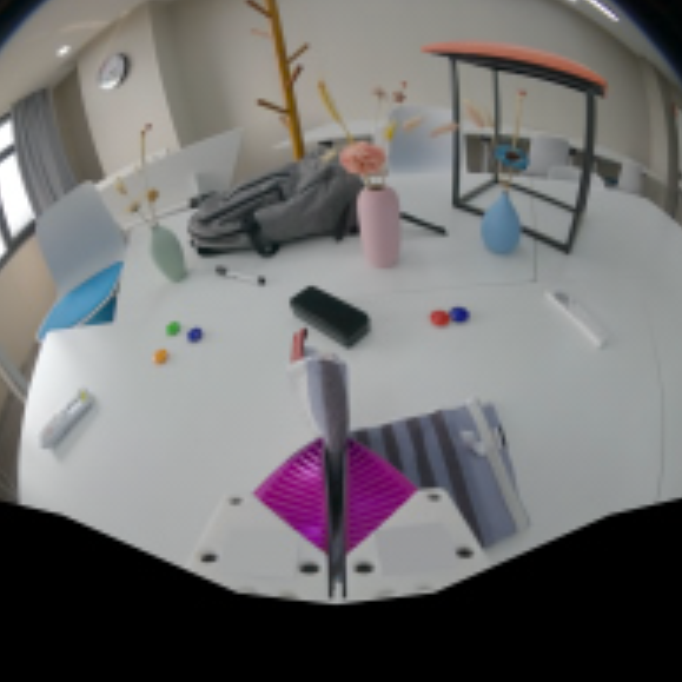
Which is farther away in this picture, the surface at (344, 72) or the surface at (528, 287)?
=> the surface at (344, 72)
How far is the surface at (143, 143) located from the surface at (528, 287) in mm?
=> 852 mm
I'd like to know which is nearer the camera: the surface at (143, 143) or the surface at (266, 570).
=> the surface at (266, 570)
